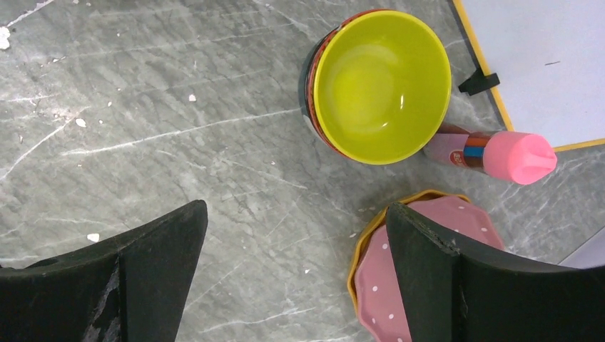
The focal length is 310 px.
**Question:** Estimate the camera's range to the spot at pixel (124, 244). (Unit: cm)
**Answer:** about 8.9 cm

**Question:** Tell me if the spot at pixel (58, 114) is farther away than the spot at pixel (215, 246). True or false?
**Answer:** false

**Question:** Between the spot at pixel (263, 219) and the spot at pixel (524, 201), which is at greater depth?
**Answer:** the spot at pixel (524, 201)

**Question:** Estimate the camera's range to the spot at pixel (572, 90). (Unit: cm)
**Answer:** about 30.3 cm

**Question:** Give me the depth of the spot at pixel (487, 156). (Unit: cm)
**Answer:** about 26.6 cm

